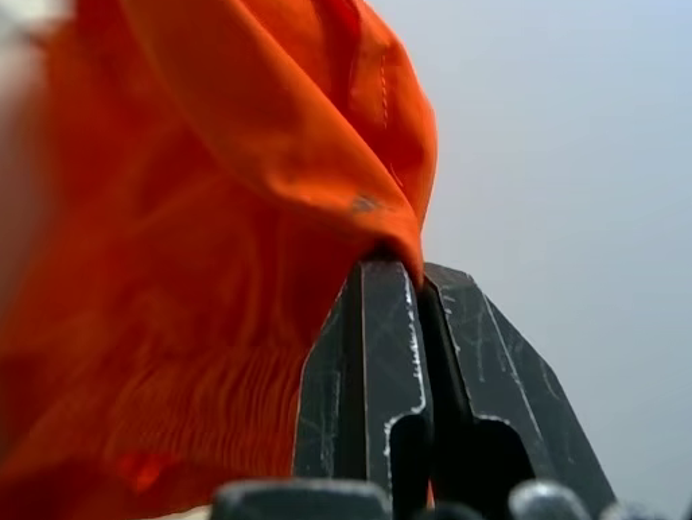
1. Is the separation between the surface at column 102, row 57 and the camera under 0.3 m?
yes
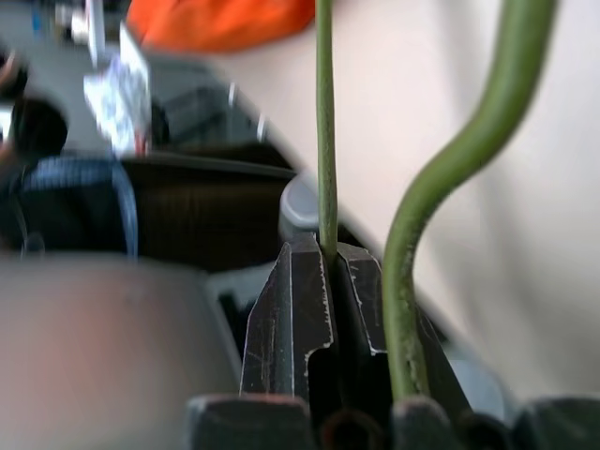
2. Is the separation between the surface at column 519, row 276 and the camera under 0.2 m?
yes
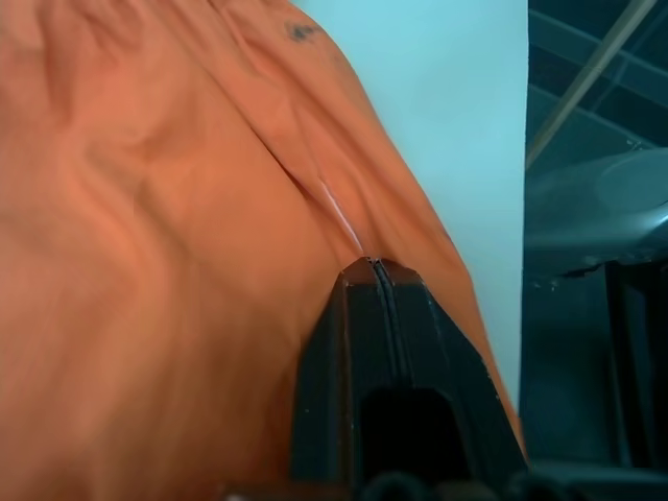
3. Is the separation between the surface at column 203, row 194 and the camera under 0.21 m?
yes
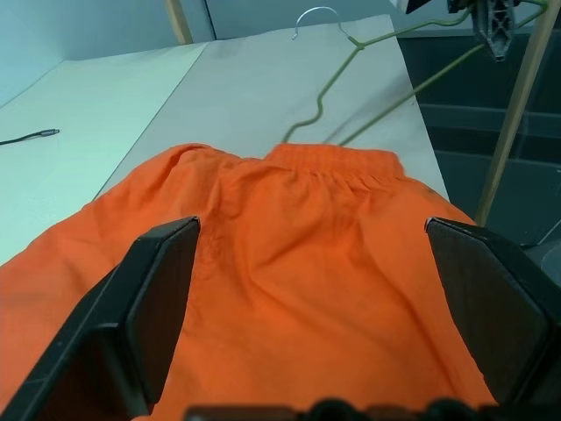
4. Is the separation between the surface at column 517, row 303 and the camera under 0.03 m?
no
